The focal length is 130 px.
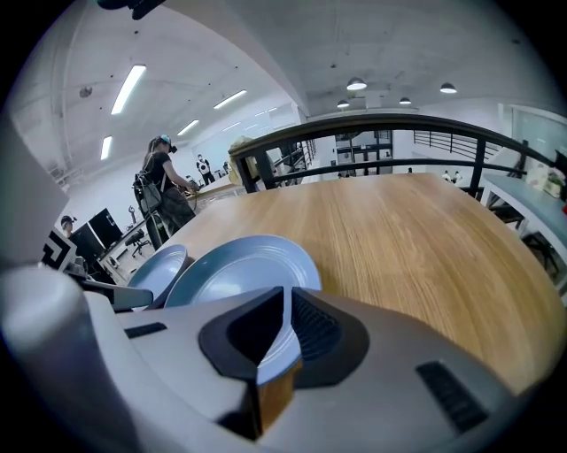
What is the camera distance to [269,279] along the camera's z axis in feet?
0.690

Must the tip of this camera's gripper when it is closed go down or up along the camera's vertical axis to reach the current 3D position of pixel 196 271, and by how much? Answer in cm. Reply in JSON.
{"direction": "down", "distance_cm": 4.2}

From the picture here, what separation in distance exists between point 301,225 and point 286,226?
0.040m

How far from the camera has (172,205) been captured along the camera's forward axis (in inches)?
39.02

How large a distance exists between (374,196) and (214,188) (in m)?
1.337

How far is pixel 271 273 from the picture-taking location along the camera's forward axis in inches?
8.57

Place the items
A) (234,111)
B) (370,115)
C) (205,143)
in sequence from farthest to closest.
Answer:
(205,143) > (234,111) > (370,115)

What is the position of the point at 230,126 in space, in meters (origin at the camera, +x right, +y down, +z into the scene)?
(-2.184, -3.652, 4.129)

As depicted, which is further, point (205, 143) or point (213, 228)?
point (205, 143)

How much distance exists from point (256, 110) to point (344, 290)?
5559mm

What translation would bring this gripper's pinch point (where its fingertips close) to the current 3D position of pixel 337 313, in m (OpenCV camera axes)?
(0.033, -0.003, -0.044)

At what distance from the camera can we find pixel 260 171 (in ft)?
2.387

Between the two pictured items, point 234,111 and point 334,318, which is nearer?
point 334,318

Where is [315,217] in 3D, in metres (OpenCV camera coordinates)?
(0.070, -0.015, 0.343)

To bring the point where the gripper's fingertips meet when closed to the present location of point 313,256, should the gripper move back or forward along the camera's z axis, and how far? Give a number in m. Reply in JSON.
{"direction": "forward", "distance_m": 0.133}

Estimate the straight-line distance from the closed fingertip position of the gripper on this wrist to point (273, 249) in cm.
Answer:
14.3

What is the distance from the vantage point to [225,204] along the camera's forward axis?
648 millimetres

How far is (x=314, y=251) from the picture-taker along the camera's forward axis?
0.812 ft

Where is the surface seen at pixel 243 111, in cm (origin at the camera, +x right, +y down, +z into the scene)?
(-162.9, -396.7, 379.9)

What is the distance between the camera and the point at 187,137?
425.7 centimetres

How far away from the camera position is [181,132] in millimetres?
3762

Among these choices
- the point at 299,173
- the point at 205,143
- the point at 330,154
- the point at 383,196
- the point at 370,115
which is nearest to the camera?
the point at 383,196

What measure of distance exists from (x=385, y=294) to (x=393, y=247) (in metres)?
0.095

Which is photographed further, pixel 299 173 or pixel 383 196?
pixel 299 173

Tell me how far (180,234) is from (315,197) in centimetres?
58.8

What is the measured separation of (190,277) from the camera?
21.0 cm

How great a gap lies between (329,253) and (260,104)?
214.49 inches
